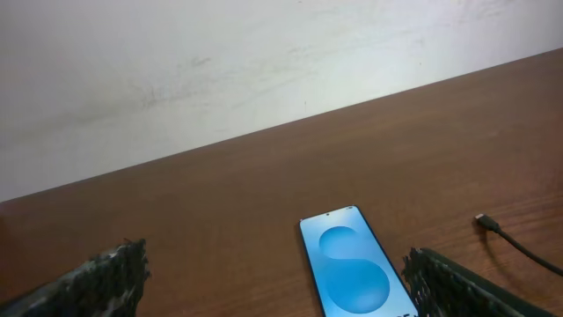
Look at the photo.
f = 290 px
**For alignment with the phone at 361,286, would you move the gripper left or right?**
Right

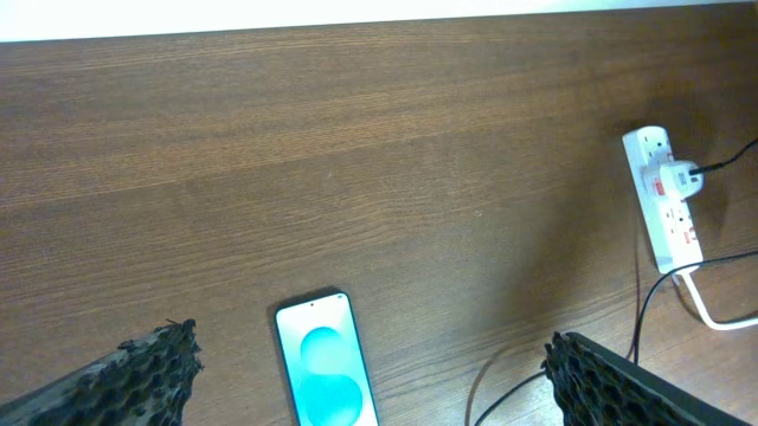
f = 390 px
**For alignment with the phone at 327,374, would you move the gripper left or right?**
Left

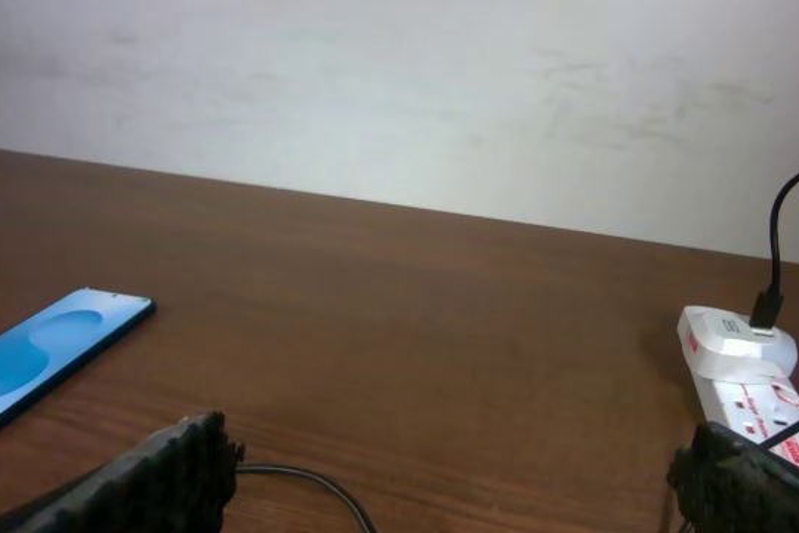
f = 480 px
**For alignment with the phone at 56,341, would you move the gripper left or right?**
Left

